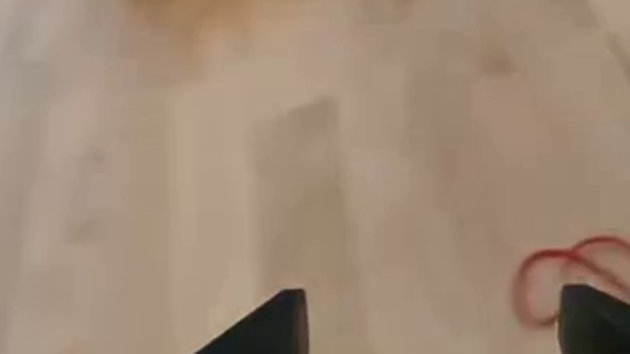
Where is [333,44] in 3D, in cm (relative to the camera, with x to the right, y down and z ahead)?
(1.2, -7.5, 36.4)

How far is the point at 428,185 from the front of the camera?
0.954ft

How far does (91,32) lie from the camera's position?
1.505 feet

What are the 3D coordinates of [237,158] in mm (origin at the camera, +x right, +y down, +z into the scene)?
(-40, -10, 344)

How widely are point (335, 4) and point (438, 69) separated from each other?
0.090m

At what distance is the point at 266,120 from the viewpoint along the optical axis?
0.351 meters

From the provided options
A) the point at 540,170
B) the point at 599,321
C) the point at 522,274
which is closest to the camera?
the point at 599,321

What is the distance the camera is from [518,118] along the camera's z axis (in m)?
0.292

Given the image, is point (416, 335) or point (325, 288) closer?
point (416, 335)

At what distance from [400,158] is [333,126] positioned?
4.4 cm

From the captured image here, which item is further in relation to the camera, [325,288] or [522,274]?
[325,288]

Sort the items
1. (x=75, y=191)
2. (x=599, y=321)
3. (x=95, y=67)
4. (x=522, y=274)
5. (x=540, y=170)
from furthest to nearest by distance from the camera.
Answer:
1. (x=95, y=67)
2. (x=75, y=191)
3. (x=540, y=170)
4. (x=522, y=274)
5. (x=599, y=321)

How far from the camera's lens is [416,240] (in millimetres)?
278

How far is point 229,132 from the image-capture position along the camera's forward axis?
35.7 cm

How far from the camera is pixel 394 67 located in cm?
33.7

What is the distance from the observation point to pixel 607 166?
0.262 m

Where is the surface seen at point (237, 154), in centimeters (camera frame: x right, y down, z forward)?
(-4.0, -1.2, 34.5)

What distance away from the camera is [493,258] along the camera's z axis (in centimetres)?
25.9

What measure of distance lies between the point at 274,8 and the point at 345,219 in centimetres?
16.6

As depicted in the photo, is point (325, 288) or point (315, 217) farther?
point (315, 217)

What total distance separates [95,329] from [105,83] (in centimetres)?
17.1

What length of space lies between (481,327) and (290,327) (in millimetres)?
176
